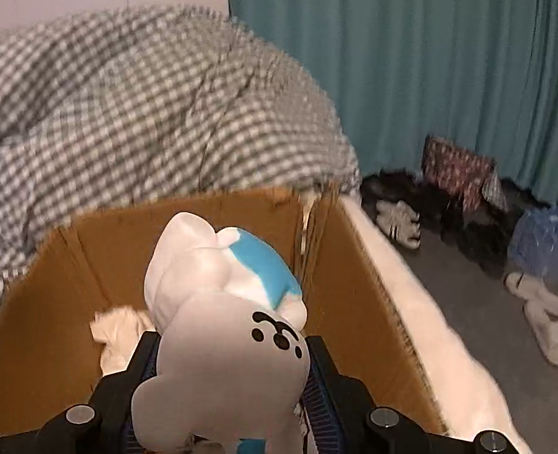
In this picture, how far from the camera is the surface at x=157, y=65? Tell me briefly. Answer: Estimated at 47.1 centimeters.
Figure out the depth difference between the surface at x=492, y=20 and the closer surface at x=165, y=222
Answer in a sentence. Answer: My estimate is 110.1 centimeters.
Which of the surface at x=374, y=120 and the surface at x=223, y=154 is at the greater distance from the camera? Answer in a sentence. Answer: The surface at x=374, y=120, it's more distant.
Which is further into the scene, the surface at x=135, y=194 or the surface at x=391, y=161? Answer in a sentence. Answer: That's the surface at x=391, y=161.
Work out how far the surface at x=135, y=194 is from the surface at x=492, y=20. Tell me briefly. Answer: Straight line: 184.5 centimeters.
